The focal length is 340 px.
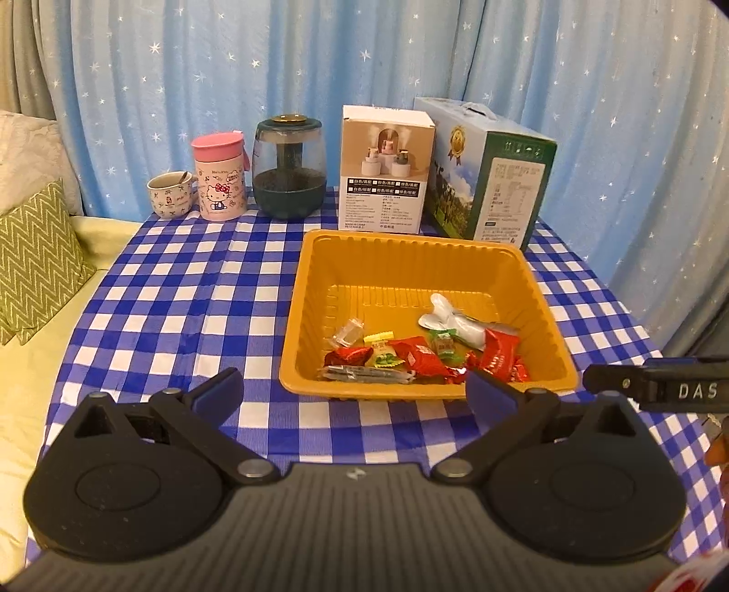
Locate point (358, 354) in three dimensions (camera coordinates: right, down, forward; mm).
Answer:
(3, 62, 314)

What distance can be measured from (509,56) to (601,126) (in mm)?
295

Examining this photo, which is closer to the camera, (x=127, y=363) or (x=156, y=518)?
(x=156, y=518)

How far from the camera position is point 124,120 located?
76.6cm

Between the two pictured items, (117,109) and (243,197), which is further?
(117,109)

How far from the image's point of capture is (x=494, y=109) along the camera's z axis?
0.607 metres

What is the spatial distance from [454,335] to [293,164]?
35.2 cm

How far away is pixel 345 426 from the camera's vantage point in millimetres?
287

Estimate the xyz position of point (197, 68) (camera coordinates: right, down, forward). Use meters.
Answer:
(-0.390, -0.541, 0.642)

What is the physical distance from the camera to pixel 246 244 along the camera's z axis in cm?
48.7

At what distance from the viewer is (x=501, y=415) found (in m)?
0.098

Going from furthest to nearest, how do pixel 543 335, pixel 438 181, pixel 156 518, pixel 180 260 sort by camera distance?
pixel 438 181
pixel 180 260
pixel 543 335
pixel 156 518

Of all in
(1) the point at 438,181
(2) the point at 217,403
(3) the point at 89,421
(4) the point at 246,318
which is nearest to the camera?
(3) the point at 89,421

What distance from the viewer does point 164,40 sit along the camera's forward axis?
0.577 m

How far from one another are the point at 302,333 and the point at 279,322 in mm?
89

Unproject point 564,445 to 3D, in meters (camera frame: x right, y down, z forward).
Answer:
(0.046, 0.035, 0.059)

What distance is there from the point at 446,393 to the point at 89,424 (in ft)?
0.777

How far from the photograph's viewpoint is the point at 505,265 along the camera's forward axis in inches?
15.79

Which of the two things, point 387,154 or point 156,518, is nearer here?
point 156,518

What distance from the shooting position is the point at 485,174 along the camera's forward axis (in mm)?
402

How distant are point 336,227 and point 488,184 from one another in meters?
0.248

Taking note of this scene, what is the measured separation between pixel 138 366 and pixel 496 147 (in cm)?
49.4

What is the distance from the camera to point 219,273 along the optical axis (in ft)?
1.405
